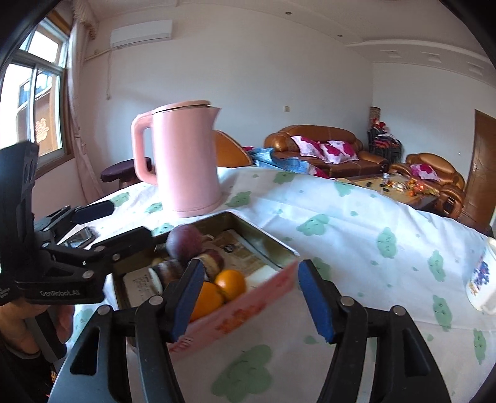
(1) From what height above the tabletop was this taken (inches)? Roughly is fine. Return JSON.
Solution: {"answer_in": 7}
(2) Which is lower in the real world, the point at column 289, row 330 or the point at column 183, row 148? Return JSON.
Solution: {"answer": "point at column 289, row 330"}
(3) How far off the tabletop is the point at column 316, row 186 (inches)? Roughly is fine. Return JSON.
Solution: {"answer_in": 2}
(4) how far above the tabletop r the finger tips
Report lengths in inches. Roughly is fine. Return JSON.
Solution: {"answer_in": 4}
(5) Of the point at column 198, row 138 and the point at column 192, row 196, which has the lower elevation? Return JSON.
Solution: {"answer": "point at column 192, row 196"}
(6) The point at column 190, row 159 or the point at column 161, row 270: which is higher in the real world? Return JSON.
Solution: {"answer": "point at column 190, row 159"}
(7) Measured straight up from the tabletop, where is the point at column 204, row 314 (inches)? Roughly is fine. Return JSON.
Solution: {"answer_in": 2}
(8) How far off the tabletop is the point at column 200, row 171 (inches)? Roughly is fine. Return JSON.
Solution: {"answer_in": 3}
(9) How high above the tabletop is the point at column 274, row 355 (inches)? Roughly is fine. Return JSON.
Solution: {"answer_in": 0}
